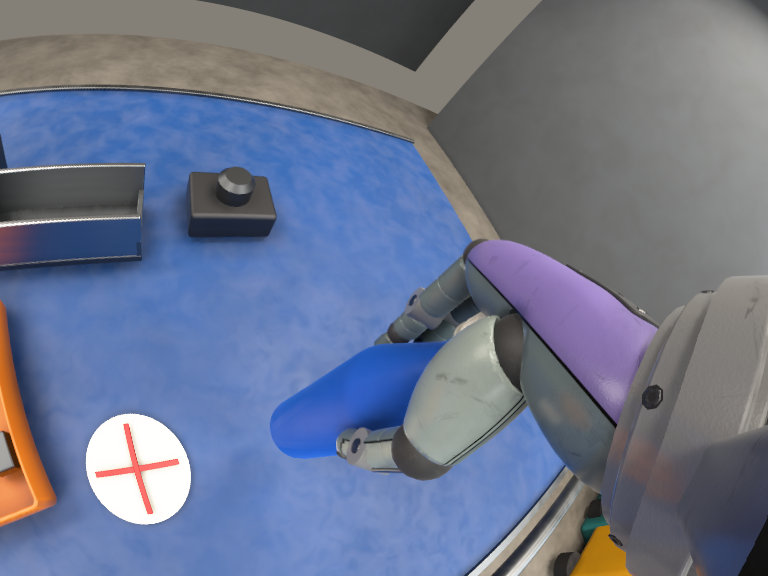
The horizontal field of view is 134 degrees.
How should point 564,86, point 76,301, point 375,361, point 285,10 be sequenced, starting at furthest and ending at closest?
point 285,10 → point 564,86 → point 76,301 → point 375,361

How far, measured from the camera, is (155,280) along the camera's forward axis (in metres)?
0.325

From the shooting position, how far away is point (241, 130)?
0.539 m

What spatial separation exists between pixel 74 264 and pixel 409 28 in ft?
18.626

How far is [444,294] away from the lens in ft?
0.469

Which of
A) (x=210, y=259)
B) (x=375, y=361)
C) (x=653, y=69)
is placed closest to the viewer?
(x=375, y=361)

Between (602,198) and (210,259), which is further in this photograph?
(602,198)

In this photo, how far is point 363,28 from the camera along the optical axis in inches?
153.19

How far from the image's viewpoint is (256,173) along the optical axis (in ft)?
1.656

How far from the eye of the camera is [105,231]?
256 mm

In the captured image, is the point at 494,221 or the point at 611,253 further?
the point at 494,221

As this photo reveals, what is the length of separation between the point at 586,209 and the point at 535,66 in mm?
1444

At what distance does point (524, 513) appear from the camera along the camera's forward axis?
43.7 cm

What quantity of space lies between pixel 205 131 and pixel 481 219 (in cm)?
269.5

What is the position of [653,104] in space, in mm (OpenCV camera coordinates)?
(2059, -1402, 1635)

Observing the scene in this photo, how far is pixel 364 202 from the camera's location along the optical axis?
62.5 cm

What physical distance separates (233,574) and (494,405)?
333 mm

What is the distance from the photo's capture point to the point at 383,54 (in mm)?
4454

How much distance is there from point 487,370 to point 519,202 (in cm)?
298.0

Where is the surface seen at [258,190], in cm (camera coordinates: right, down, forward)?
(-17.6, -13.7, 42.6)

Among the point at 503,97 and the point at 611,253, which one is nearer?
the point at 611,253

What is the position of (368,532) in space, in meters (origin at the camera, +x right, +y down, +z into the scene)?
(-0.018, 0.284, 0.309)

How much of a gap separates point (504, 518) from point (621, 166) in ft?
8.519
